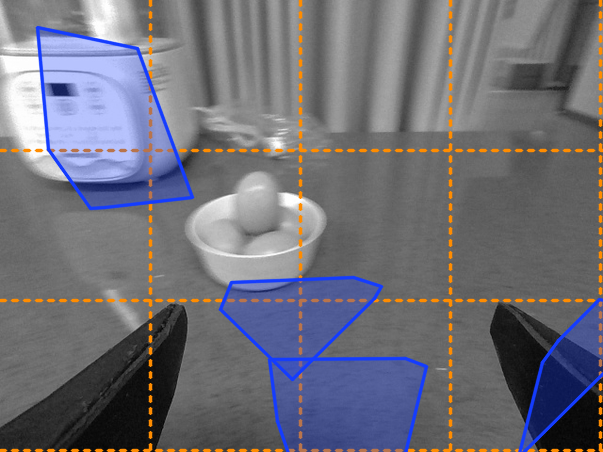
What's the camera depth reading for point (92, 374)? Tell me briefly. Roughly 7.1cm.
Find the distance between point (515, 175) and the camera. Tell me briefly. Estimated at 54.9cm.
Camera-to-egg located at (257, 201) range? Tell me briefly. Close to 31.8cm.
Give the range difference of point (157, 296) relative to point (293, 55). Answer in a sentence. I'd say -34.1cm.
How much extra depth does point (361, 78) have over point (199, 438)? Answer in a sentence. Depth difference is 49.7cm.
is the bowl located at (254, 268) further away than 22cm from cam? yes
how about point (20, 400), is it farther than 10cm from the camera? yes
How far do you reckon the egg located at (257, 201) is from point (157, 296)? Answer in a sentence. I'd say 11.7cm.
